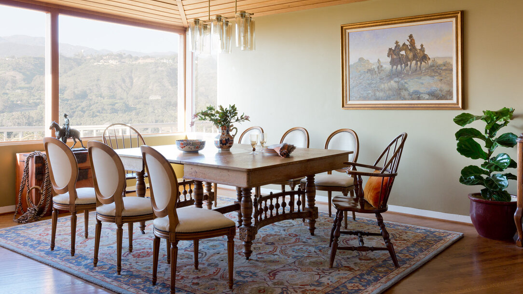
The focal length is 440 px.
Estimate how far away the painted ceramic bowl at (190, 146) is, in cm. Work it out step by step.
Edges: (175, 144), (205, 144)
True size ≈ 26.9 cm
Size in the image = 205 - 175 = 30 px
Distance from the camera = focal length × true size / size in the image = 440 × 26.9 / 30 = 394.5 cm
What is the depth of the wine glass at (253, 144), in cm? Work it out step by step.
Edges: (253, 133), (253, 153)
True size ≈ 18.8 cm
Size in the image = 153 - 133 = 20 px
Distance from the camera = focal length × true size / size in the image = 440 × 18.8 / 20 = 413.6 cm
